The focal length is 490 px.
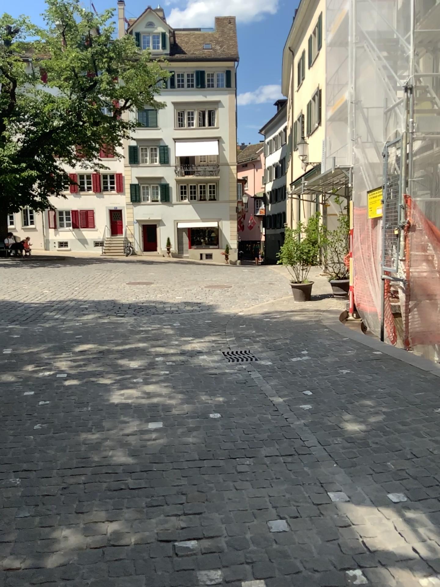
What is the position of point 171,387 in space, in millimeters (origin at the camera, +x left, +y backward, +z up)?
(459, -4555, -895)

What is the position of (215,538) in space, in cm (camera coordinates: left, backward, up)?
(3, -228, -115)

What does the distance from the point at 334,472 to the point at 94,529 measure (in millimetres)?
1424

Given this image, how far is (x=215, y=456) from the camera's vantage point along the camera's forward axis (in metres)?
3.14

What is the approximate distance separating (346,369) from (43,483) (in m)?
3.18

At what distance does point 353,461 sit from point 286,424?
0.71m

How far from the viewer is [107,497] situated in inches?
104

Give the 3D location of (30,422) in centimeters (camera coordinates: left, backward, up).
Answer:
(144, -368, -98)

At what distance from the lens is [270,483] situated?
2795 mm

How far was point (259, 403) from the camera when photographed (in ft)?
13.6

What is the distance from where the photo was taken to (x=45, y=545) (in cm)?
222

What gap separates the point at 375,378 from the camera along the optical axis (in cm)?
464

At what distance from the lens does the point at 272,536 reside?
229 cm

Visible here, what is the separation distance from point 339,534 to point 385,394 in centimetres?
210

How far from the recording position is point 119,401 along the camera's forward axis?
4160 millimetres

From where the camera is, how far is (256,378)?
4.85 meters

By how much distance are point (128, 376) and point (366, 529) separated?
9.91 feet
